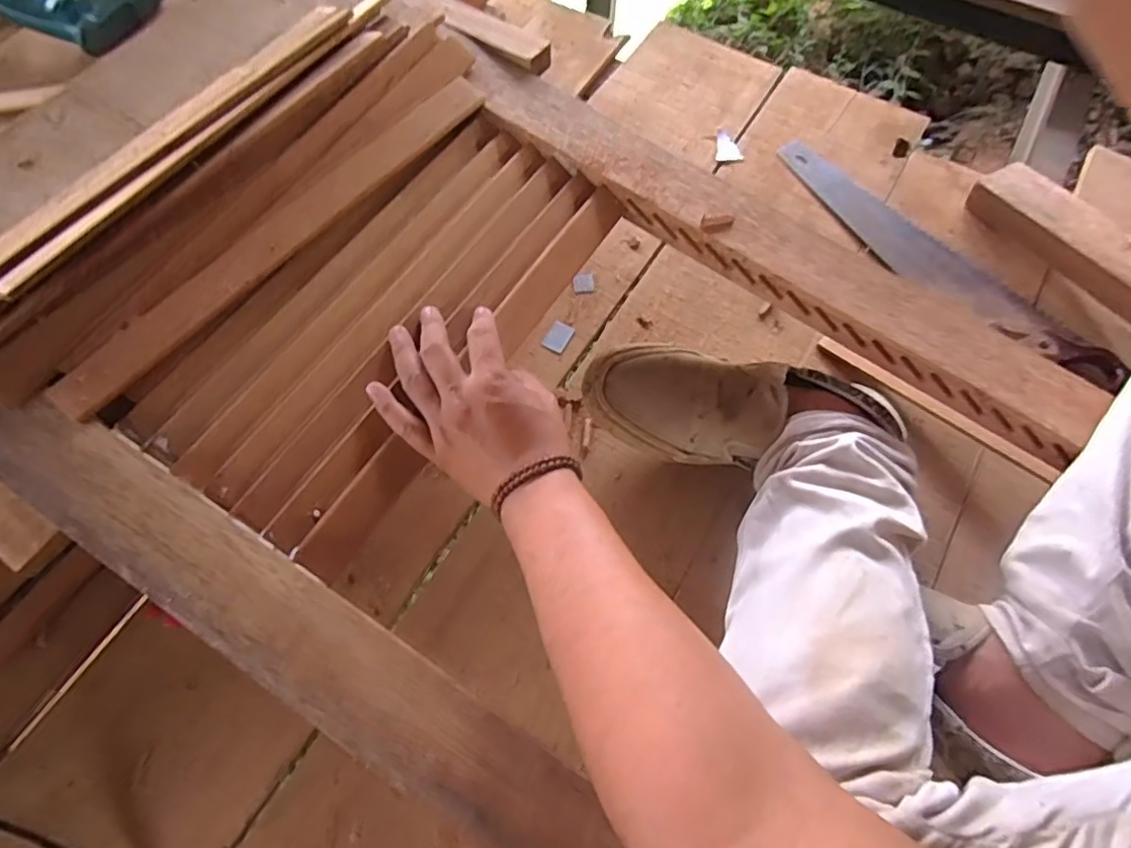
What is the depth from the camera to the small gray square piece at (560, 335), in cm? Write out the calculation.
Edge pixels: (567, 324), (549, 351)
Actual span across the line of sight ≈ 3.4 cm
Apparent span = √((567 − 549)² + (351 − 324)²) = 32 px
Focal length ≈ 610 px
Depth = focal length × actual span / apparent span = 610 × 3.4 / 32 = 64.8 cm
